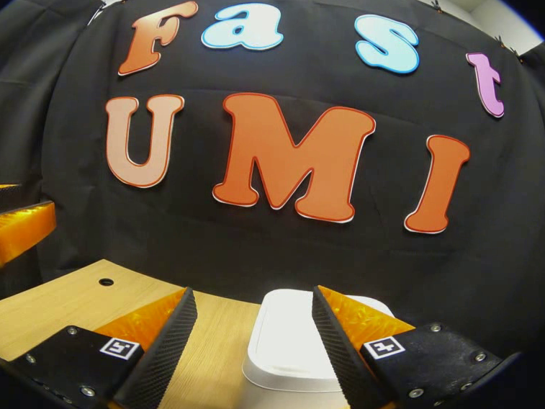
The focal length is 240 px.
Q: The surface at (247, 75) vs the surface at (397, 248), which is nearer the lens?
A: the surface at (247, 75)
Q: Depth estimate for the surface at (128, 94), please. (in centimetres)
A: roughly 50.3 cm
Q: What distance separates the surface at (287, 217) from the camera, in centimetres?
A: roughly 56.7 cm
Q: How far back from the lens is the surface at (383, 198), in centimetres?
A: roughly 52.9 cm
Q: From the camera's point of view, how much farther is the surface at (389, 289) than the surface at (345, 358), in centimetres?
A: roughly 54.5 cm
